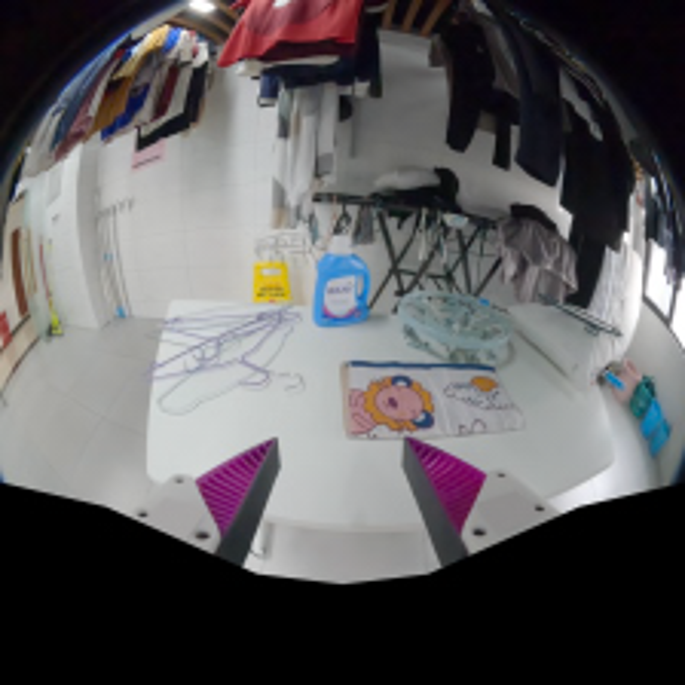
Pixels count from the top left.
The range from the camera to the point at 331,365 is 55 cm.
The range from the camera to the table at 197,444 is 34 cm.
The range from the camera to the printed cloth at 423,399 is 46 cm.
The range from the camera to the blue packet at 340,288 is 64 cm.
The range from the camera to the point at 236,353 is 56 cm.
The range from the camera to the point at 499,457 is 35 cm.
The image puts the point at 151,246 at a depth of 164 cm.
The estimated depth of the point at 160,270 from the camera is 176 cm.
